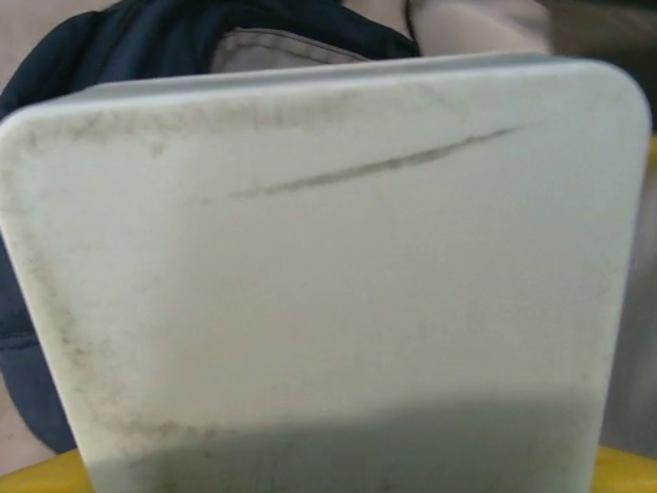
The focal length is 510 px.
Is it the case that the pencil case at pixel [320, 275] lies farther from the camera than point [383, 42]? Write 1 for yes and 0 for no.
0
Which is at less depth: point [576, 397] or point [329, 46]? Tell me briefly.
For point [576, 397] versus point [329, 46], closer to the camera is point [576, 397].
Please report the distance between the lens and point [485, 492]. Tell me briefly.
Point [485, 492] has a depth from the camera of 66 millimeters.
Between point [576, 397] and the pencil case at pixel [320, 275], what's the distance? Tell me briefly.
From point [576, 397] to the pencil case at pixel [320, 275] it is 34 millimeters.
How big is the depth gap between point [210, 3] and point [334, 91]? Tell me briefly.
Subtracting the depth of point [334, 91] from that of point [210, 3] gives 210 millimeters.
